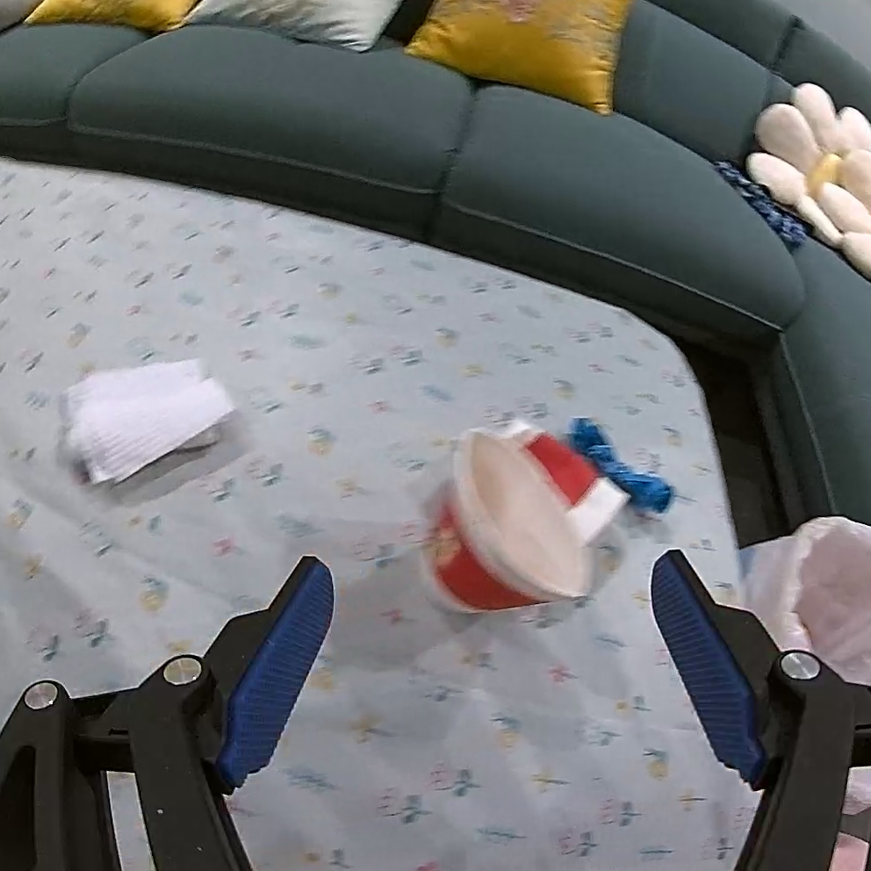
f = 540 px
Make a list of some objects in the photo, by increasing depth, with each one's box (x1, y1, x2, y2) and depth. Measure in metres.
- red and white paper cup: [429, 423, 627, 611]; 0.235 m
- white folded cloth: [63, 360, 234, 483]; 0.253 m

